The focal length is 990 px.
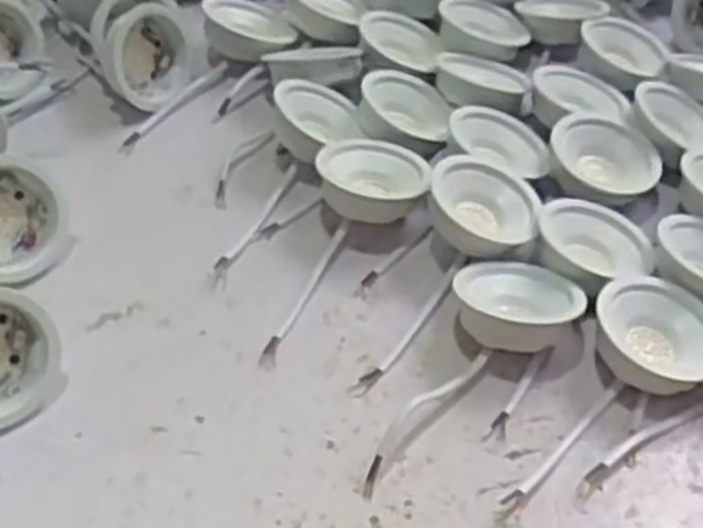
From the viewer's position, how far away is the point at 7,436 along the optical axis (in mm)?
506

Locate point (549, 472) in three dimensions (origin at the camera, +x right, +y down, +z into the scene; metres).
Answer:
(0.099, 0.103, 0.489)

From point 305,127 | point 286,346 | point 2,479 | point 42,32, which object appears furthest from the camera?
point 42,32

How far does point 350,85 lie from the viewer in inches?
26.78

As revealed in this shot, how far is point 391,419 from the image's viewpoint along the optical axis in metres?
0.51

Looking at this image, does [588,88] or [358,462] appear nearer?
[358,462]

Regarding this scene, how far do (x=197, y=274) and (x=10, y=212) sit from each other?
11.6cm

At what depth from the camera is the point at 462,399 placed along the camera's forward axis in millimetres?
519

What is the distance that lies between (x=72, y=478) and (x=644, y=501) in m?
0.28

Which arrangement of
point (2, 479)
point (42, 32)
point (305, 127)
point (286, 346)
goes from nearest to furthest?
point (2, 479) → point (286, 346) → point (305, 127) → point (42, 32)

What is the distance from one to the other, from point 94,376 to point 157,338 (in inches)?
1.60

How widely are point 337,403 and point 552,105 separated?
270 millimetres

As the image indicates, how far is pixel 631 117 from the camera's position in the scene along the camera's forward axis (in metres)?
0.64

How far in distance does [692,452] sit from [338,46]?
0.39 m

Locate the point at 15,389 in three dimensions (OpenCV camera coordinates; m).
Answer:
(-0.175, 0.065, 0.526)

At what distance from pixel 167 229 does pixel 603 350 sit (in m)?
0.28

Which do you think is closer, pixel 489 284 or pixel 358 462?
pixel 358 462

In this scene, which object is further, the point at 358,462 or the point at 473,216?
the point at 473,216

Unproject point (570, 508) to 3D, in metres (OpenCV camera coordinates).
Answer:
(0.106, 0.118, 0.476)

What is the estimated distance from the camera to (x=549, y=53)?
736 millimetres

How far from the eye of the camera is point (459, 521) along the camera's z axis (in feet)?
1.55

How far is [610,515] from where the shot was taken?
47.4 cm

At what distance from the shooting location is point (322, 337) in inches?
21.83
